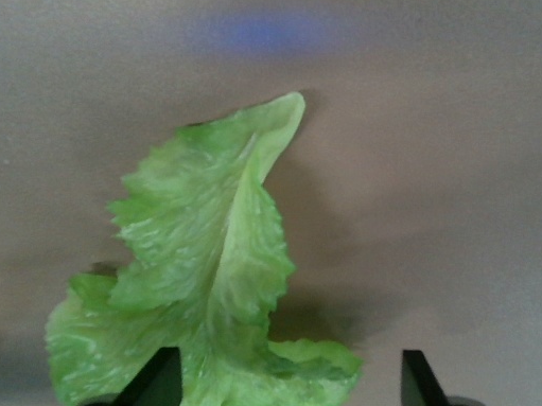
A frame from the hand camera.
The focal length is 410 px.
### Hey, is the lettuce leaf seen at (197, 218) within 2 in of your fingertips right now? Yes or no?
No

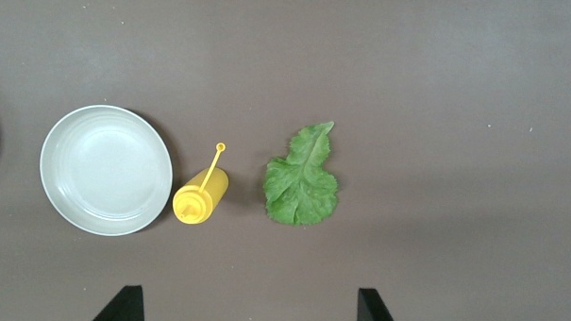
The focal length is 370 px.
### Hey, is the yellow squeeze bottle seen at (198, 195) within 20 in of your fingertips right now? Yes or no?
Yes

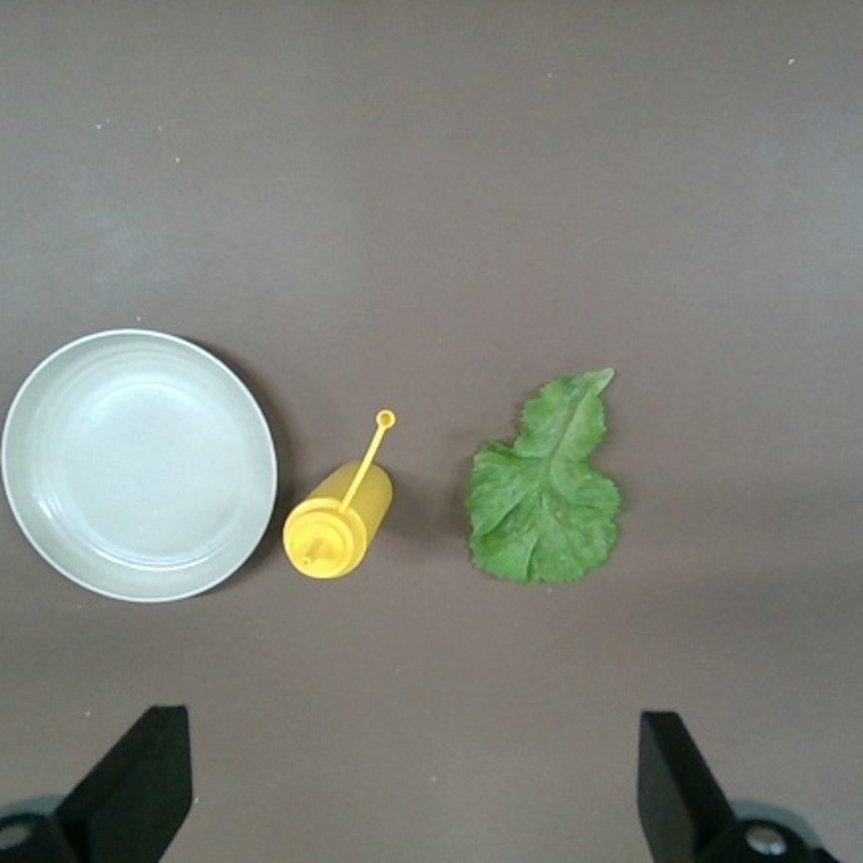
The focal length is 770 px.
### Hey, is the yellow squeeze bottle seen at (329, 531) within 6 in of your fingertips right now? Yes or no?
No

